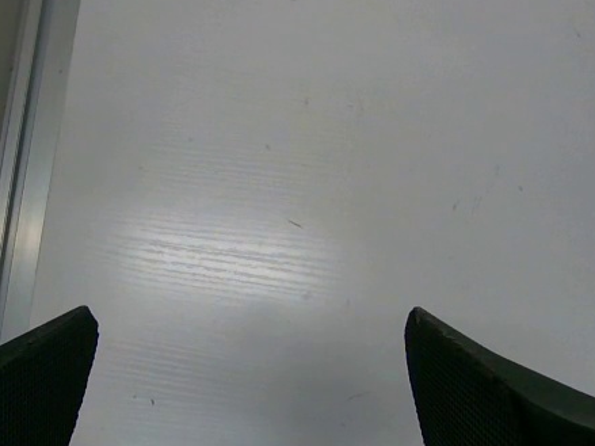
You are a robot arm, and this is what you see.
Input: how far is it the spot at pixel column 153, row 114 to the spot at pixel column 536, row 174
Answer in m. Digits only.
Output: 0.279
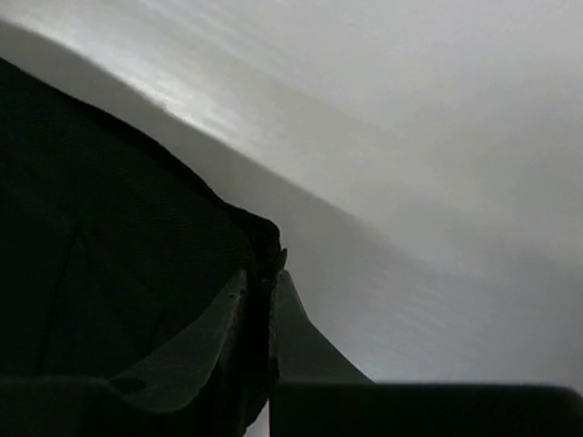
Input: how far is it the spot at pixel column 115, row 192 to the spot at pixel column 343, row 386
Answer in m. Digits only.
Output: 0.194
